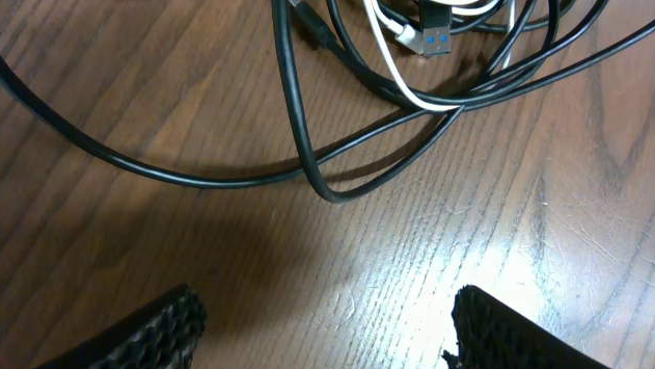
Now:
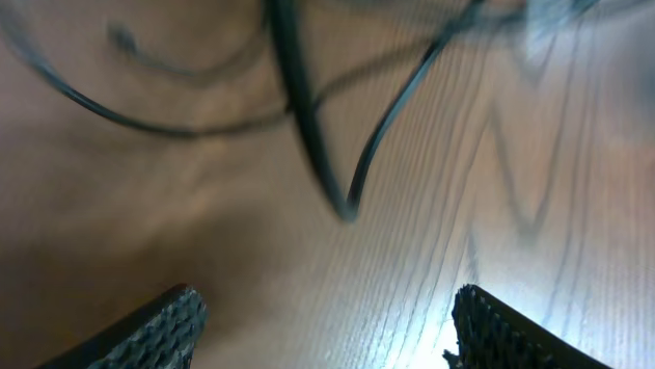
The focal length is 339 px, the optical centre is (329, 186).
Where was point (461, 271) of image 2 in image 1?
[524, 220]
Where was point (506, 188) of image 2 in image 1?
[592, 118]
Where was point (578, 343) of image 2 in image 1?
out of view
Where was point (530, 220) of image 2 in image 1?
[619, 162]
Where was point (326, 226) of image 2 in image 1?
[358, 154]
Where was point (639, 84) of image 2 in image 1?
out of view
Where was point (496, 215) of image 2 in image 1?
[576, 153]
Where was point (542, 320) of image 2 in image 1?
[617, 284]
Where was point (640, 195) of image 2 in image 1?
out of view
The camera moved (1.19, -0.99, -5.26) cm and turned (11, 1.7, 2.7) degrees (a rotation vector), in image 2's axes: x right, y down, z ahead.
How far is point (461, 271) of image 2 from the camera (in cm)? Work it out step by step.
In image 1: (524, 220)
Lens distortion: small
Corrected for the turn = (524, 220) rotated by (-11, -1.7, -2.7) degrees = (520, 277)
Shift in x = 520 - 461 = 59 px
Pixels from centre = 520 - 329 = 191 px
Depth = (focal length · move right - pixels from centre · move ahead) / shift = (339 · 1.19 - 191 · (-5.26)) / 59 = (403.41 - (-1004.66)) / 59 = 1408.07 / 59 = 23.9 cm
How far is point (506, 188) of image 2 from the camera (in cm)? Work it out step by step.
In image 1: (592, 118)
Lens distortion: small
Corrected for the turn = (592, 118) rotated by (-11, -1.7, -2.7) degrees = (569, 173)
Shift in x = 569 - 506 = 63 px
Pixels from centre = 569 - 329 = 240 px
Depth = (focal length · move right - pixels from centre · move ahead) / shift = (339 · 1.19 - 240 · (-5.26)) / 63 = (403.41 - (-1262.4)) / 63 = 1665.81 / 63 = 26.4 cm
